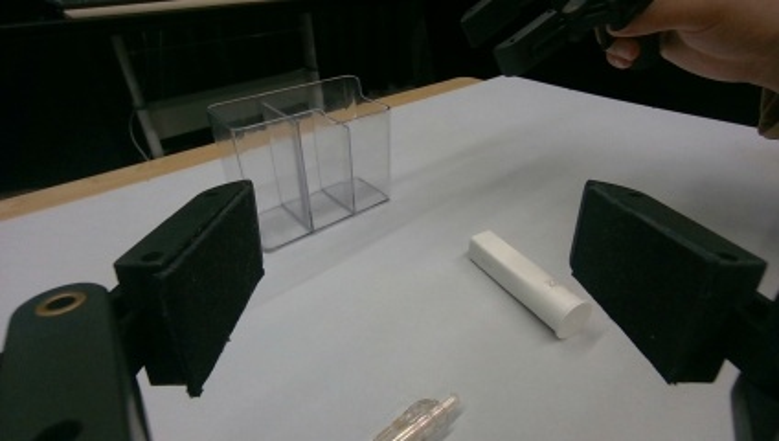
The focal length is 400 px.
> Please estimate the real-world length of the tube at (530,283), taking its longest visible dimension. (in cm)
about 9.1 centimetres
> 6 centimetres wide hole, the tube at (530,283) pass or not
yes
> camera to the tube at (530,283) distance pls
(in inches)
about 9.7 inches
